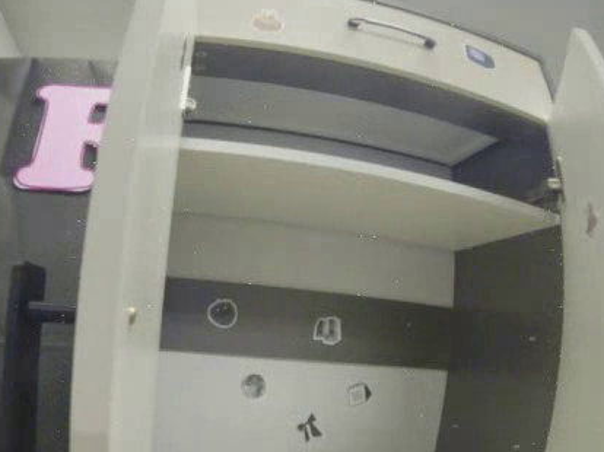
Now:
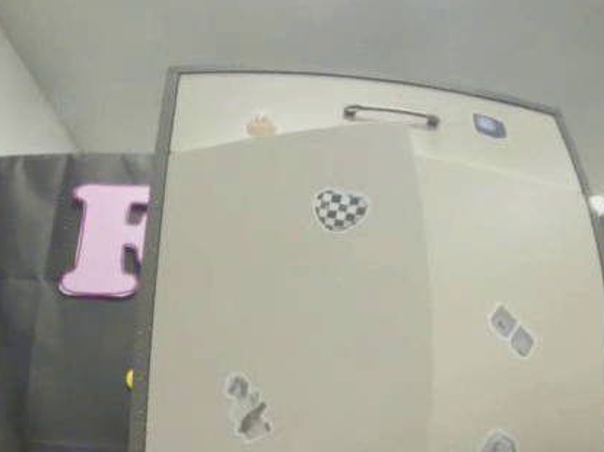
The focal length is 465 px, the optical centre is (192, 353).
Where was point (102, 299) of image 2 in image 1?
[58, 193]
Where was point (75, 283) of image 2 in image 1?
[30, 177]
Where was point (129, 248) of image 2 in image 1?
[89, 145]
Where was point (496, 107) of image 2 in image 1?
[487, 43]
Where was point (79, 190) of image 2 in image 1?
[42, 90]
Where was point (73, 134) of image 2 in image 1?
[29, 50]
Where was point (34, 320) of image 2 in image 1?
out of view
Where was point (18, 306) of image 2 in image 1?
out of view
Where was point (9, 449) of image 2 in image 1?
out of view
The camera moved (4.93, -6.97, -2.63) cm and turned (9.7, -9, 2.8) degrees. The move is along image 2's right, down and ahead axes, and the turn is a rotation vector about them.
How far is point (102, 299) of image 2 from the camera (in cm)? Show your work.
In image 1: (58, 193)
Lens distortion: too large to triangulate
Depth: about 101.7 cm
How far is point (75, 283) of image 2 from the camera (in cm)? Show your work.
In image 1: (30, 177)
Lens distortion: too large to triangulate
Depth: about 102.3 cm
